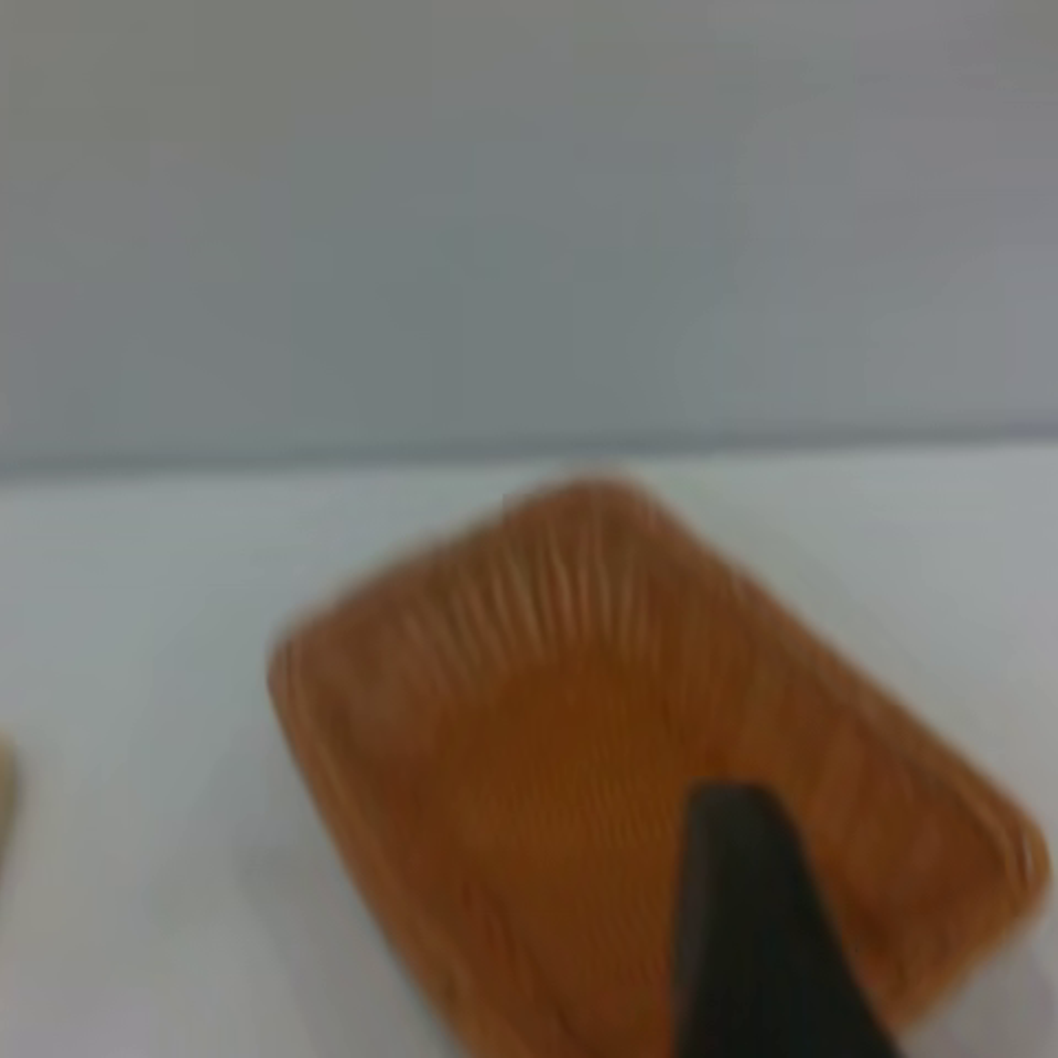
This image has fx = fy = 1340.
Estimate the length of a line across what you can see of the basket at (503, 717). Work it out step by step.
Physical span ≈ 20.6 cm
Edge pixels: (406, 960), (840, 661)
Span in pixels = sqrt((840 - 406)^2 + (960 - 661)^2) = 527 px
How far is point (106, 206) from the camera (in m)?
0.70
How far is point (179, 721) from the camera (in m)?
0.70
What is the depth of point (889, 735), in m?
0.50
